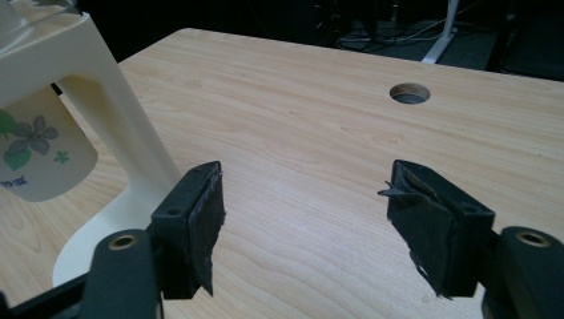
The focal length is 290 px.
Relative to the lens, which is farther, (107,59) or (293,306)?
(293,306)

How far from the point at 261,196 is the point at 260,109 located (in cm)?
15.0

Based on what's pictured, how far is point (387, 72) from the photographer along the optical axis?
419mm

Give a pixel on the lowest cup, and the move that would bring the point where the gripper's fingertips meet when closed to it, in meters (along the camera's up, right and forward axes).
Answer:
(40, 156), offset (0.008, -0.151, 0.056)

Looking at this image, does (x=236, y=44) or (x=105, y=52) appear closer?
(x=105, y=52)

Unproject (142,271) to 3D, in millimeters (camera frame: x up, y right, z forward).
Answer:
(-22, -27, 56)

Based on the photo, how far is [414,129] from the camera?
0.328 metres

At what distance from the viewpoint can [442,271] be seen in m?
0.073

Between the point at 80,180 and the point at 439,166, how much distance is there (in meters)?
0.307

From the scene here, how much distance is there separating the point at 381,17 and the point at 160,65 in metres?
1.942

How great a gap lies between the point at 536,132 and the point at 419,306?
0.772 ft

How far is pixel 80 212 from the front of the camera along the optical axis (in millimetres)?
312

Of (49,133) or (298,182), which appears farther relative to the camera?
(298,182)

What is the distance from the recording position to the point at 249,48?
0.543 meters

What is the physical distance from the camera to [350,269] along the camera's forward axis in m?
0.227

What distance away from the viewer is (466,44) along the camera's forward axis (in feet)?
5.859

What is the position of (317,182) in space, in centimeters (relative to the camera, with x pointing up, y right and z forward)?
(-2.4, 3.6, 29.4)

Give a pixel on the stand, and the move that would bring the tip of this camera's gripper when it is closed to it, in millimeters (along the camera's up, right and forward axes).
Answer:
(113, 120), offset (32, -120, 79)

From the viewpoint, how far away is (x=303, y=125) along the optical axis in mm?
361
